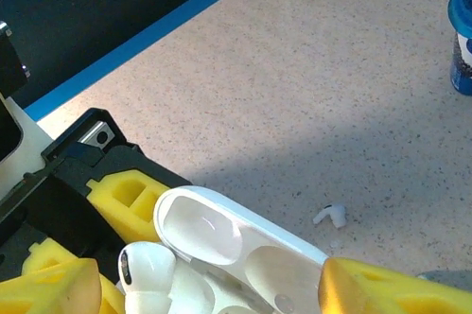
- Hey, if the robot just pushed the gripper straight forward, would it end up within 4cm of the earbud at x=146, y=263?
(1) Yes
(2) No
- 1
- Which is it in the photo: is the earbud to the left or to the right of the white charging case at x=245, y=306?
(1) right
(2) left
- 2
- Determine whether a 2cm forward translation of the gripper moves the fingertips beyond the point level with the earbud.
(1) Yes
(2) No
- 1
